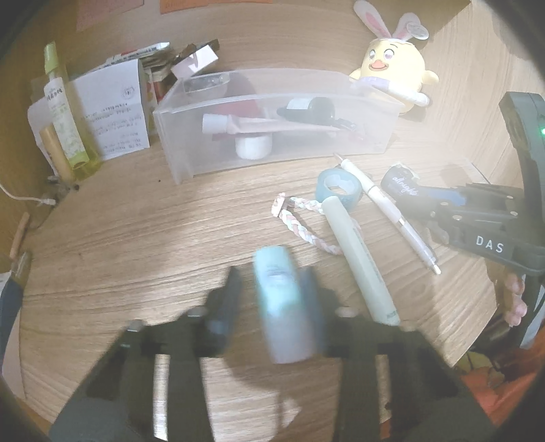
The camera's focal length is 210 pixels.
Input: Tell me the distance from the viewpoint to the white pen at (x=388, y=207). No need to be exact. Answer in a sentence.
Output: The distance from the camera to the white pen at (x=388, y=207) is 6in.
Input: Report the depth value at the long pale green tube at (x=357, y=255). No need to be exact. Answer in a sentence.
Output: From the lens, the long pale green tube at (x=357, y=255) is about 5in away.
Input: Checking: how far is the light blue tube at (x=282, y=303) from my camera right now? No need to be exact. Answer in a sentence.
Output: From the lens, the light blue tube at (x=282, y=303) is about 4in away.
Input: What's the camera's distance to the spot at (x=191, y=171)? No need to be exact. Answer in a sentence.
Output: The picture puts the spot at (x=191, y=171) at a depth of 8in.
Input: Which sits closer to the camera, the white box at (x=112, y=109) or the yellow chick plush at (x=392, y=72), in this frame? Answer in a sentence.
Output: Of the two, the white box at (x=112, y=109) and the yellow chick plush at (x=392, y=72), the one nearest the camera is the white box.
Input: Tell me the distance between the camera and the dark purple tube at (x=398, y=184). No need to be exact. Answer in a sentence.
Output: The estimated depth of the dark purple tube at (x=398, y=184) from the camera is 7in.
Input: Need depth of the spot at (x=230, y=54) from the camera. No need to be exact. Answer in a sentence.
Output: From the look of it, the spot at (x=230, y=54) is 12in from the camera.
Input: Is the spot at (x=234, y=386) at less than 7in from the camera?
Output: Yes
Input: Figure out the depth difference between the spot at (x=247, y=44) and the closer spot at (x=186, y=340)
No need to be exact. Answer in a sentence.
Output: The range offset of the spot at (x=247, y=44) beyond the spot at (x=186, y=340) is 9in.
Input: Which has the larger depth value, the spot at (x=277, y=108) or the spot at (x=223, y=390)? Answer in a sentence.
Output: Of the spot at (x=277, y=108) and the spot at (x=223, y=390), the one farther from the camera is the spot at (x=277, y=108).
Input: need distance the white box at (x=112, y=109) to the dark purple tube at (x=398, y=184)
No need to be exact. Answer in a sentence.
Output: From the white box at (x=112, y=109) to the dark purple tube at (x=398, y=184) it is 14in.
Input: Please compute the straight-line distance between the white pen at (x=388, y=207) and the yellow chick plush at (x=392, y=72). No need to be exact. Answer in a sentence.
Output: The real-world distance between the white pen at (x=388, y=207) and the yellow chick plush at (x=392, y=72) is approximately 13in.
